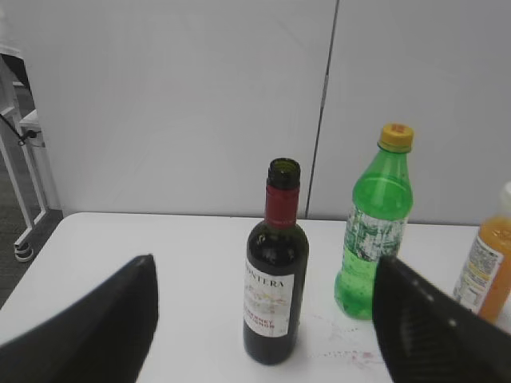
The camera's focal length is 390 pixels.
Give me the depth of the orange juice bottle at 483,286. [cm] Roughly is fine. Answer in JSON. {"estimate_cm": 43}
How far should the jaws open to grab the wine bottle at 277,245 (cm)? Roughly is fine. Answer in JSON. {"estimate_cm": 6}
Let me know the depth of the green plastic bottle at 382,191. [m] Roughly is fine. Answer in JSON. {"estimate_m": 0.41}
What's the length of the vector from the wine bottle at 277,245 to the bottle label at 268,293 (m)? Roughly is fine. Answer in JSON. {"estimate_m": 0.05}
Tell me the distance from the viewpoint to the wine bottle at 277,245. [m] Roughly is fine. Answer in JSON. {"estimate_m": 0.35}
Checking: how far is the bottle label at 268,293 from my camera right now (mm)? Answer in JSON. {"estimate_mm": 370}
